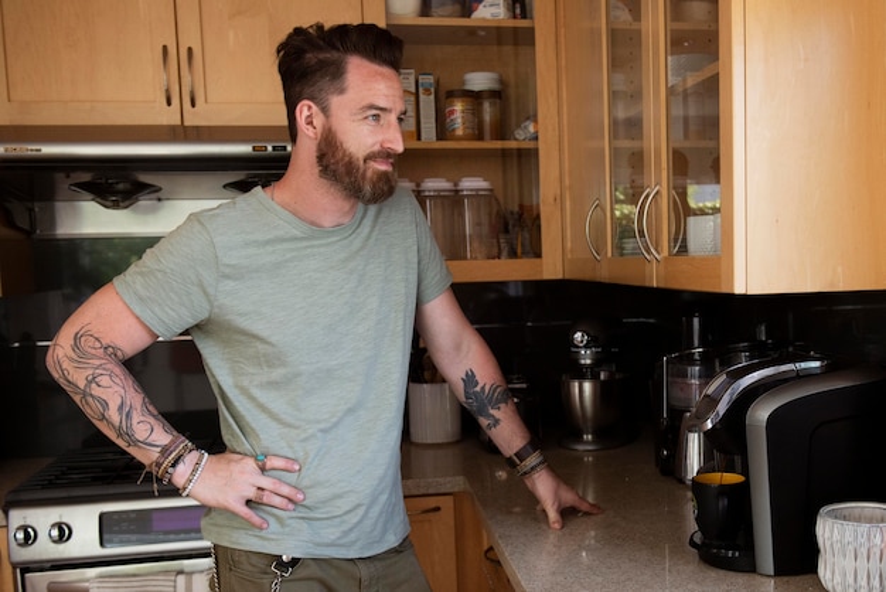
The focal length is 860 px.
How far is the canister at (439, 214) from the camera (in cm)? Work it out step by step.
Edge pixels: (426, 179), (461, 258)
True size ≈ 23.7 cm
Size in pixels = √((461 - 426)² + (258 - 179)²) = 86 px
Depth = focal length · true size / size in pixels = 860 · 23.7 / 86 = 237.0 cm
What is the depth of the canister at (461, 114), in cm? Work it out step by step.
Edge pixels: (461, 89), (461, 140)
True size ≈ 14.0 cm
Size in pixels = 140 - 89 = 51 px
Depth = focal length · true size / size in pixels = 860 · 14.0 / 51 = 236.1 cm
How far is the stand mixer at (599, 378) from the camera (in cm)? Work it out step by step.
Edge pixels: (592, 321), (596, 450)
True size ≈ 32.7 cm
Size in pixels = √((596 - 592)² + (450 - 321)²) = 129 px
Depth = focal length · true size / size in pixels = 860 · 32.7 / 129 = 218.0 cm
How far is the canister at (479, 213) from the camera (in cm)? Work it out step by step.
Edge pixels: (477, 176), (481, 259)
True size ≈ 22.7 cm
Size in pixels = √((481 - 477)² + (259 - 176)²) = 83 px
Depth = focal length · true size / size in pixels = 860 · 22.7 / 83 = 235.2 cm
